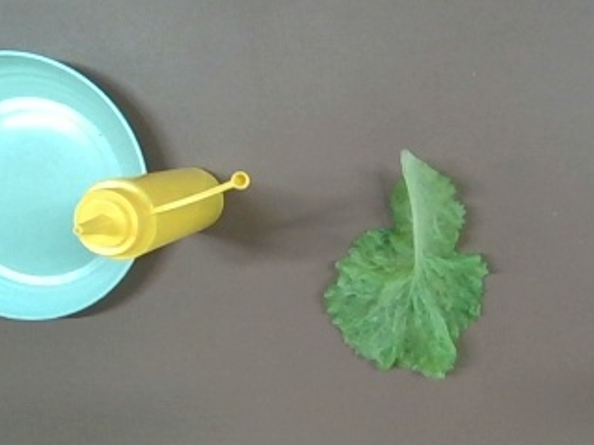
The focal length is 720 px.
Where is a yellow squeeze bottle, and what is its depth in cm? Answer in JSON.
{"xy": [136, 215], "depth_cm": 40.4}
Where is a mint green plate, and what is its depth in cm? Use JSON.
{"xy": [4, 136], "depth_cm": 54.0}
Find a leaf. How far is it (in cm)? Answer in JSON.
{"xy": [405, 295], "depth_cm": 54.6}
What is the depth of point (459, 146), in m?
0.54
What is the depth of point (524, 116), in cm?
52.8
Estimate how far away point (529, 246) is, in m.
0.55
